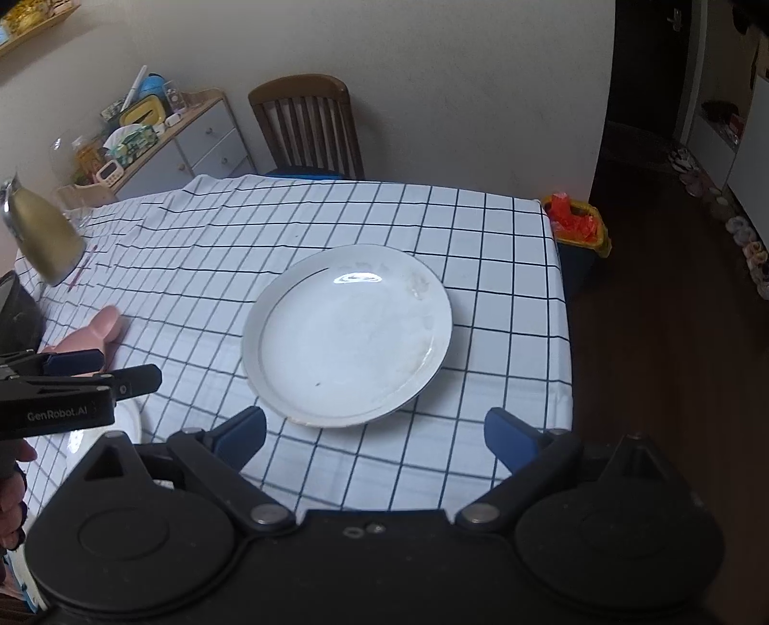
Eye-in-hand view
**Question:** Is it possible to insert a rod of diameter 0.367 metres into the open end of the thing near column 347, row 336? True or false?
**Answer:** false

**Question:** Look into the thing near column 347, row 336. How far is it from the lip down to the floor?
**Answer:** approx. 0.032 metres

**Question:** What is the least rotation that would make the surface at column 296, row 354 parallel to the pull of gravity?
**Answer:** approx. 74°

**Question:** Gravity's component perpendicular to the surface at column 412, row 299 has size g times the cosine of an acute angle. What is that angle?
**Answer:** approx. 33°

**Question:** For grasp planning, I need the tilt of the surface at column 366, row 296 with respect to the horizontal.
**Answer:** approx. 15°

